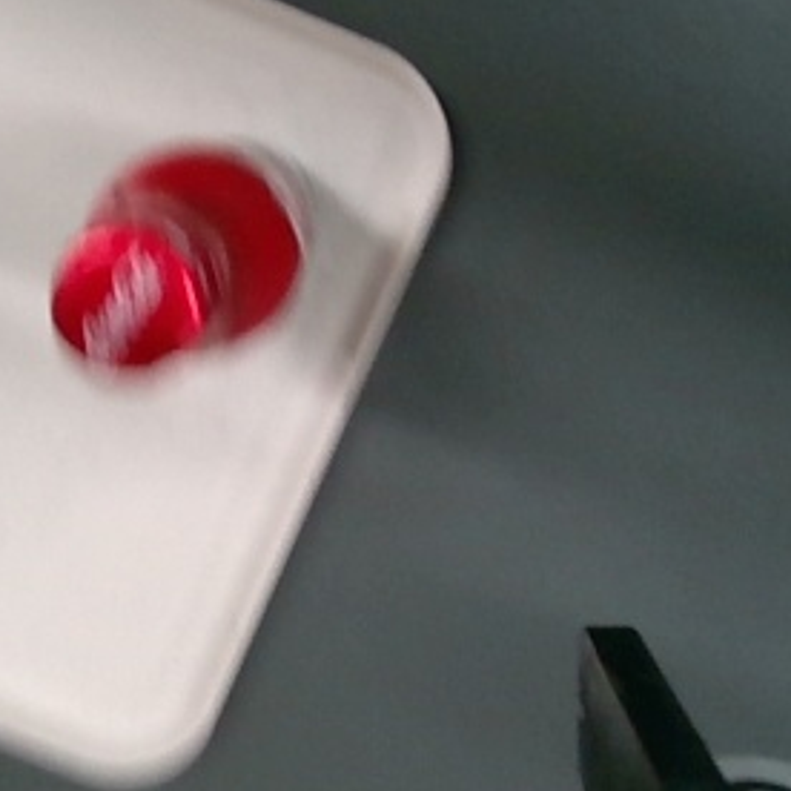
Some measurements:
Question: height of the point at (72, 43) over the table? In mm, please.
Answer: 0 mm

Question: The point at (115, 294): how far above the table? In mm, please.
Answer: 170 mm

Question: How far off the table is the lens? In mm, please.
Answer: 370 mm

